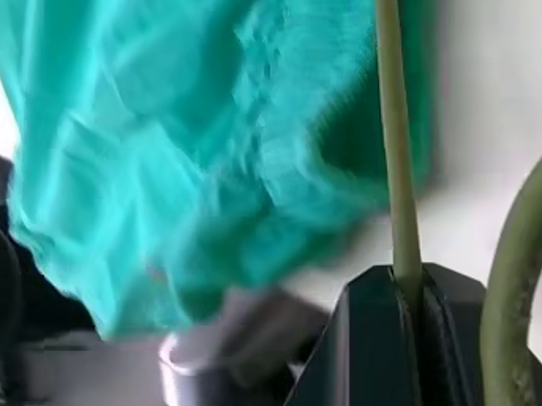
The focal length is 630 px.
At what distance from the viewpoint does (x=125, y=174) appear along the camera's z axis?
7.62 inches

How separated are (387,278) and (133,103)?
0.366ft

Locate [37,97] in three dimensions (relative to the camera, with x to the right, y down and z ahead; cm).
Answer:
(-8.6, -3.9, 24.4)

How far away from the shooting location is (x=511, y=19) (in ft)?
0.45

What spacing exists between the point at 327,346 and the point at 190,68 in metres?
0.12

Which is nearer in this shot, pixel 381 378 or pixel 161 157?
pixel 381 378

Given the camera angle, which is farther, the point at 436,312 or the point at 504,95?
the point at 504,95

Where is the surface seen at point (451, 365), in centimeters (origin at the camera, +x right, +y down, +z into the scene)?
(1.9, 1.8, 6.5)

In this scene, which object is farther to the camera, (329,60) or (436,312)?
(329,60)

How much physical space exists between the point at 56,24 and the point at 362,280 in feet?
0.63

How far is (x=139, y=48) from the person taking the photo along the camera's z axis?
0.574ft

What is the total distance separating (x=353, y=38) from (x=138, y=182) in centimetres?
8.4

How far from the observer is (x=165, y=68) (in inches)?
6.79

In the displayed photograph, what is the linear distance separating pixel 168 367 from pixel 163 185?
0.999 ft

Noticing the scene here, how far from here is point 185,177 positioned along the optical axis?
0.17 meters

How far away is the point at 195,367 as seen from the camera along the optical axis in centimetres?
43.7

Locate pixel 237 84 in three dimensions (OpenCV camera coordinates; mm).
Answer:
(-8, -30, 162)

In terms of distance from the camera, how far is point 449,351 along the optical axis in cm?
6.7

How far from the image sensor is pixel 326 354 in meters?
0.07

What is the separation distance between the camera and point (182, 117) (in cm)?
17.1
